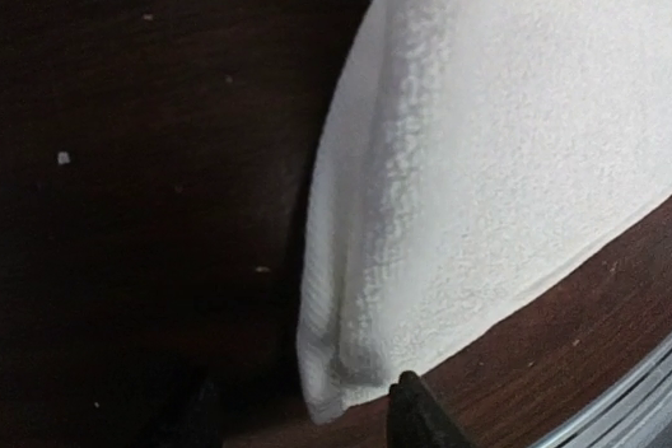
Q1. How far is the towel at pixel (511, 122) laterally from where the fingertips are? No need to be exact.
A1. 53 mm right

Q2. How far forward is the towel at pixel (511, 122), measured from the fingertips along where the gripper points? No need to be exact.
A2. 35 mm

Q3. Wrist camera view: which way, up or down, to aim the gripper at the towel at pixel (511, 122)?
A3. up

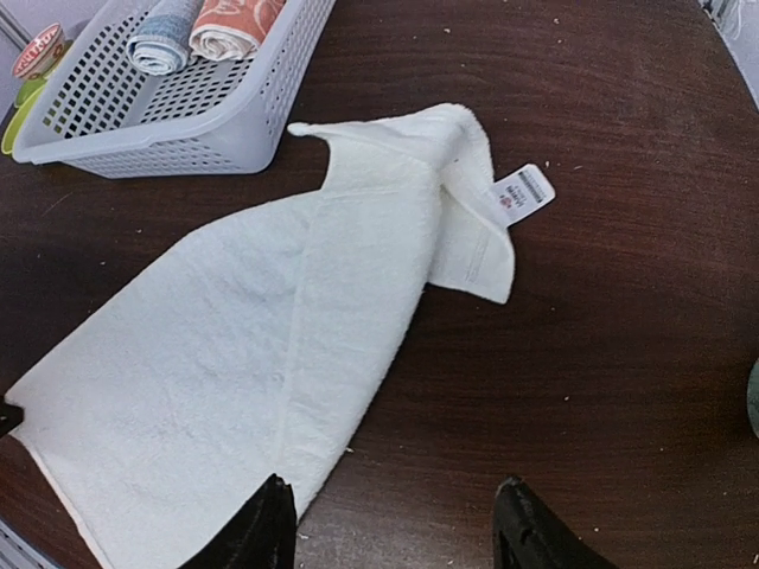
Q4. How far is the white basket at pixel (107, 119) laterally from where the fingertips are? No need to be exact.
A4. 282 mm left

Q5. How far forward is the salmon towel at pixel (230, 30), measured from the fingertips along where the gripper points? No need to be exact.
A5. 297 mm

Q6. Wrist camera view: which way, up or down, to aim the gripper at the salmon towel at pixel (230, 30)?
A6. up

